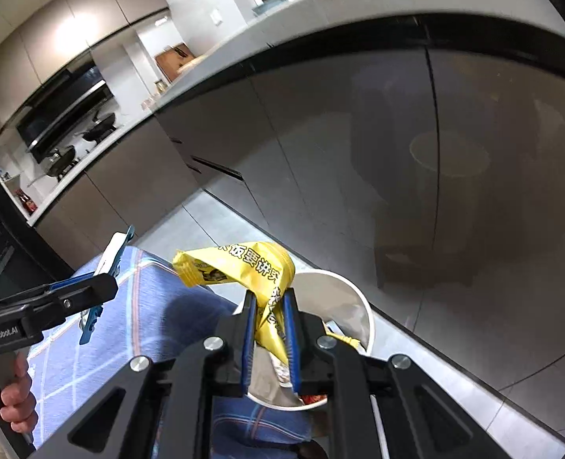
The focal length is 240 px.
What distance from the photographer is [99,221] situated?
1371mm

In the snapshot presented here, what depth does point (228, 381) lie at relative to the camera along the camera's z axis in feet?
0.208

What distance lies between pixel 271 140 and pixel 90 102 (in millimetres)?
1926

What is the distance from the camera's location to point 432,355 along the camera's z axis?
0.517 m

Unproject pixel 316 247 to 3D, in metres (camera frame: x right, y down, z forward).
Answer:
(0.097, 0.051, 0.704)

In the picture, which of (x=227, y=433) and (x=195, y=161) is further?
(x=195, y=161)

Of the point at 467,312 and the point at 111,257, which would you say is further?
the point at 467,312

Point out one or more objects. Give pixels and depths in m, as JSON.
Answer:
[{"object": "yellow wrapper", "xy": [242, 269], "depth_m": 0.119}, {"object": "bin", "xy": [353, 288], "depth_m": 0.288}]

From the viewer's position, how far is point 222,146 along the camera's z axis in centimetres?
73.7

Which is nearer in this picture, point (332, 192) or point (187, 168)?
point (332, 192)

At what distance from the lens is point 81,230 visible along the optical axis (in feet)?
4.275

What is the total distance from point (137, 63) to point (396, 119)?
218.0 centimetres

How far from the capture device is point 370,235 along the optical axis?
0.428 metres

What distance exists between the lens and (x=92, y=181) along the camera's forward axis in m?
1.250

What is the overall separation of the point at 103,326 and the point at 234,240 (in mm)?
957

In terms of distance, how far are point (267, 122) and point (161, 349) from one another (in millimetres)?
412

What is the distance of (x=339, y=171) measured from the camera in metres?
0.377

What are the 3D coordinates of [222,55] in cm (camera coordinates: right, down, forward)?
(-10.3, -31.7, 35.0)
